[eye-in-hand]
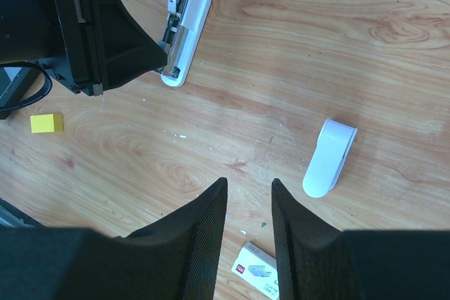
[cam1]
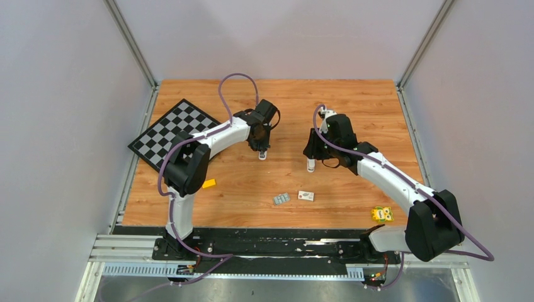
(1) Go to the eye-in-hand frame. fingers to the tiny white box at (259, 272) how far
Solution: Something like 15 centimetres.
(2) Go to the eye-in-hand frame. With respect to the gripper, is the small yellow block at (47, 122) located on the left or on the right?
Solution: It's left for the small yellow block at (47, 122).
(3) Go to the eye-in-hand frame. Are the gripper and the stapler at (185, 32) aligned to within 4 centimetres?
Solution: no
